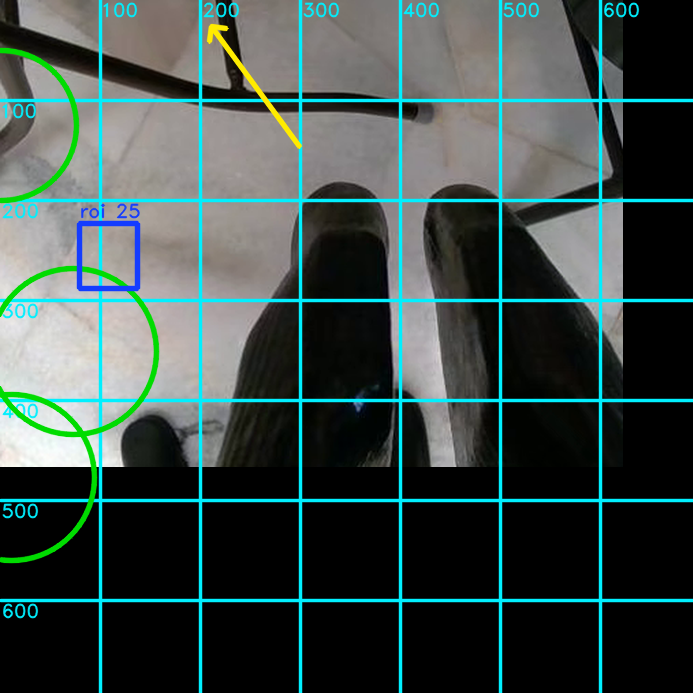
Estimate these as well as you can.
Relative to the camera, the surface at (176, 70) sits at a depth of 0.73 m.
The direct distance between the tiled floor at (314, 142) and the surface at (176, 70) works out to 0.22 m.
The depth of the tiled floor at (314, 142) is 0.69 m.
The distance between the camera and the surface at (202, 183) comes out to 0.70 m.
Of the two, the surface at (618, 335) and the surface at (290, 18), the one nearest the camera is the surface at (618, 335).
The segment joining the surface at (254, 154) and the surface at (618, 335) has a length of 0.49 m.
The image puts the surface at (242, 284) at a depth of 0.68 m.
